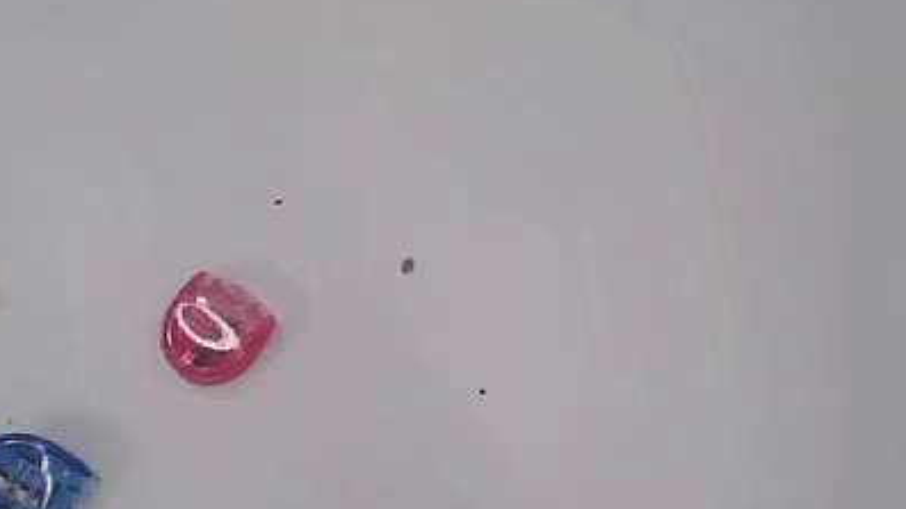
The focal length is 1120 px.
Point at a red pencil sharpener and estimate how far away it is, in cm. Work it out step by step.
Location: (217, 322)
Endpoints: (180, 375), (243, 291)
Span in pixels = sqrt((243 - 180)^2 + (375 - 291)^2) = 105 px
Actual span: about 4.0 cm
Distance from the camera = focal length * actual span / span in pixels = 1120 * 4.0 / 105 = 42.7 cm
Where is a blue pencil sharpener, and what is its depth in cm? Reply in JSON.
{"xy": [28, 485], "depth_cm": 40.8}
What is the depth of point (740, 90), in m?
0.469
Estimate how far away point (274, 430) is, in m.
0.432
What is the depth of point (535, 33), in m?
0.472
